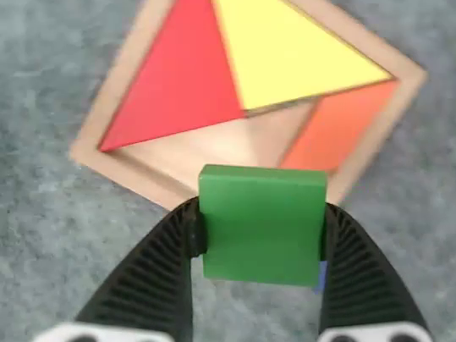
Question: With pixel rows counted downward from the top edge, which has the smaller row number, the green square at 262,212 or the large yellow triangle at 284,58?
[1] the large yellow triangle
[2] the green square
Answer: 1

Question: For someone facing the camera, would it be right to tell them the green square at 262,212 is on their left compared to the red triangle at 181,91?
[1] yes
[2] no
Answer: 1

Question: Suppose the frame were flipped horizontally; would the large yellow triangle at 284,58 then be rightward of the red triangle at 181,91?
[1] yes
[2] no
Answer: 2

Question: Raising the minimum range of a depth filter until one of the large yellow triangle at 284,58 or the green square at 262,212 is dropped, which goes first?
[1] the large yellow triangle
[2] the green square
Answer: 2

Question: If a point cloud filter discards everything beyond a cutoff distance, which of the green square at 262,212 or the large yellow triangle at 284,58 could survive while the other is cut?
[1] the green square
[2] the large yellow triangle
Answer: 1

